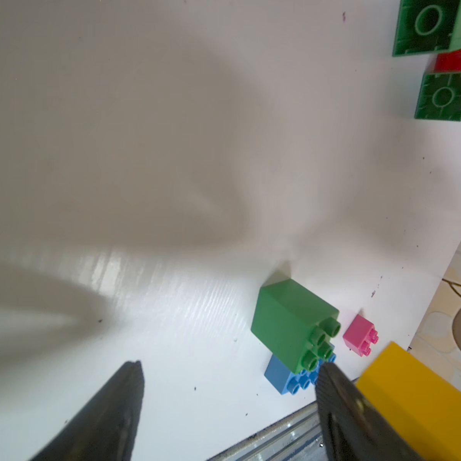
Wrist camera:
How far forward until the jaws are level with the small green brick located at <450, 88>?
15.4 centimeters
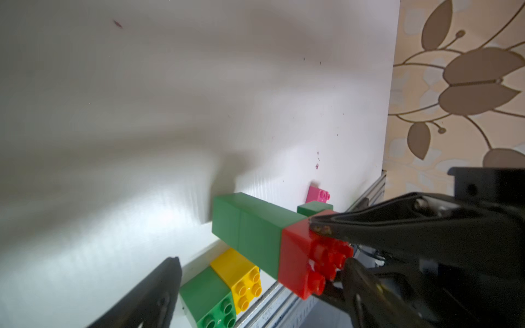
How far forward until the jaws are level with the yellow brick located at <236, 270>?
4.5 centimeters
